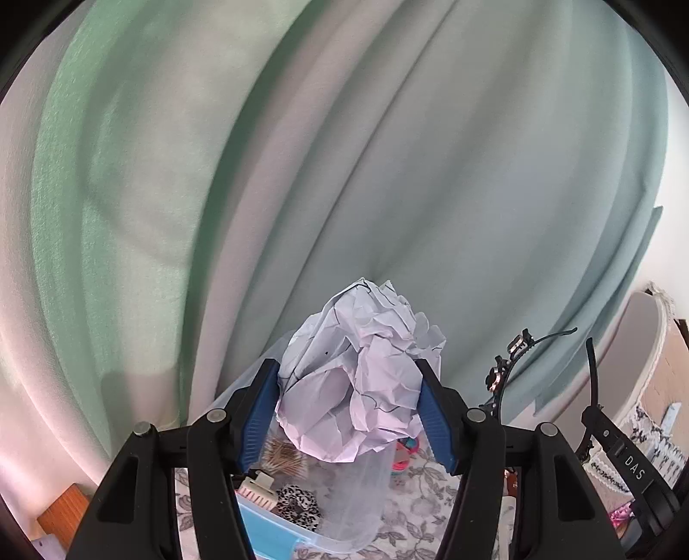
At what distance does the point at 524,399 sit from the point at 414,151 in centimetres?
55.3

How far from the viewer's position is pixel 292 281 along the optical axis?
0.42 metres

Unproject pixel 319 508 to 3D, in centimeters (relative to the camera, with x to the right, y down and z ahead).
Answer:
(-3.7, 32.8, 30.9)

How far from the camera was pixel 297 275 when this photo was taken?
0.42 meters

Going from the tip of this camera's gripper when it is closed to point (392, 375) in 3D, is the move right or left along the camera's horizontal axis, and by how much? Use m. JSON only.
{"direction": "right", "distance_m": 0.020}

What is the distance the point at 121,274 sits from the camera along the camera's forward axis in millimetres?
213

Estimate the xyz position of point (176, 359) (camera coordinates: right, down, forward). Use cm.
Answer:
(-26.6, 10.3, 35.5)

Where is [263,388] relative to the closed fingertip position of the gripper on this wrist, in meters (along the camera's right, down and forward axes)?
(-0.030, 0.000, -0.038)

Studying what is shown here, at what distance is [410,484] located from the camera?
39.9 cm

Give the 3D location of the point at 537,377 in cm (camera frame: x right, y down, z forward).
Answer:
(40.0, 16.8, 41.9)

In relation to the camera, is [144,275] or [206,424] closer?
[206,424]

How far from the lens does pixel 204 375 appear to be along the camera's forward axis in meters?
0.33

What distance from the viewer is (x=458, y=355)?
0.47 metres

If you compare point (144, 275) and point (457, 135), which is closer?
point (144, 275)

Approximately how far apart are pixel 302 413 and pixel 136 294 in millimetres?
267

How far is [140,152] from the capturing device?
15.8 centimetres

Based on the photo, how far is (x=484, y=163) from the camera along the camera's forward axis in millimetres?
325

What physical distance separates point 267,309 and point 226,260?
0.510ft

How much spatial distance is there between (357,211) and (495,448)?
15.06 inches

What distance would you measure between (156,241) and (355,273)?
32.3 centimetres

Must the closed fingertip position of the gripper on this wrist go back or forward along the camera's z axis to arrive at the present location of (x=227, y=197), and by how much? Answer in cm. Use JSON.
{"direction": "forward", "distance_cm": 12.6}

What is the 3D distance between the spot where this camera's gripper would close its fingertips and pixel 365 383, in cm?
3.2

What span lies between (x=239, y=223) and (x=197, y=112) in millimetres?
126

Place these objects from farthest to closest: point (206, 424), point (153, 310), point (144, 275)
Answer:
point (153, 310) → point (144, 275) → point (206, 424)

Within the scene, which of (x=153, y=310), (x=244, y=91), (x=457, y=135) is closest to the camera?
(x=244, y=91)

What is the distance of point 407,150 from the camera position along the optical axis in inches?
14.03

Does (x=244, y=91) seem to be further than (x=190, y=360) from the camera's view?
No
